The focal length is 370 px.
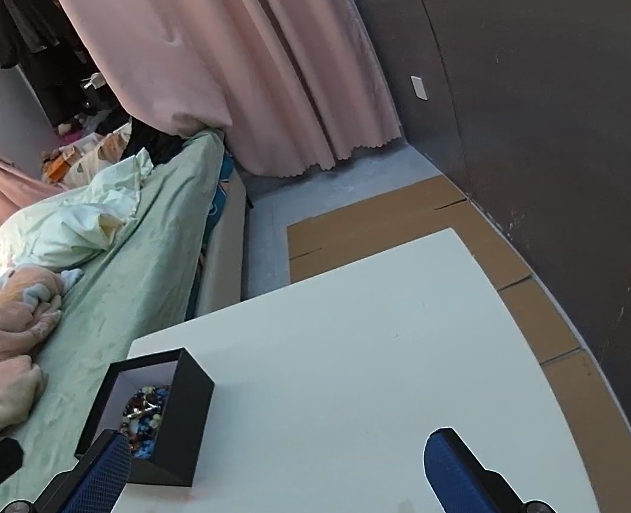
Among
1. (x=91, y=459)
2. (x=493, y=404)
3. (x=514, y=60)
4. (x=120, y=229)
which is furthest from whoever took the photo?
(x=120, y=229)

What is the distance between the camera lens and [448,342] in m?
0.29

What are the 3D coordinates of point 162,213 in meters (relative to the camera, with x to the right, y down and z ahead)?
(-0.376, -0.118, 0.867)

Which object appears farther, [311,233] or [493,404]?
[311,233]

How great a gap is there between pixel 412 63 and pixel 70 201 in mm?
1565

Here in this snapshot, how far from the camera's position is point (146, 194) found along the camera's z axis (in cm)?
111.0

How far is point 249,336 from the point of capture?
1.279 ft

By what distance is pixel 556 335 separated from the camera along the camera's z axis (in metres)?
0.71

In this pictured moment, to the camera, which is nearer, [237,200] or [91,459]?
[91,459]

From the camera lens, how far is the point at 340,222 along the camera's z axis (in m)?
1.41

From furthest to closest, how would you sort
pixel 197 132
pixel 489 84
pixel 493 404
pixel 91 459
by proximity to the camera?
pixel 197 132 > pixel 489 84 > pixel 493 404 > pixel 91 459

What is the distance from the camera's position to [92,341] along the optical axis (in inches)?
20.40

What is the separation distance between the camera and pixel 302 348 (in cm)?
35.1

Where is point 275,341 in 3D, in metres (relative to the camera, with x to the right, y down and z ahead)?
(-0.041, 0.087, 0.371)

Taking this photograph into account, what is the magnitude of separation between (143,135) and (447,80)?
3.943ft

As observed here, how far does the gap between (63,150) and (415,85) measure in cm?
185.2

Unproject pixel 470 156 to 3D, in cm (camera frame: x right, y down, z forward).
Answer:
(49.4, -33.4, 108.5)

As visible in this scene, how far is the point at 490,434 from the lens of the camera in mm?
216

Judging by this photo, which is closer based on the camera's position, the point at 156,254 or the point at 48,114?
the point at 156,254

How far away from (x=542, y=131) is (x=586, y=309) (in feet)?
1.25

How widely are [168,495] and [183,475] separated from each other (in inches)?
1.28

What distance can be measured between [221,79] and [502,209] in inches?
49.37

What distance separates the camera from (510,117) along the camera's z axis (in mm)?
741
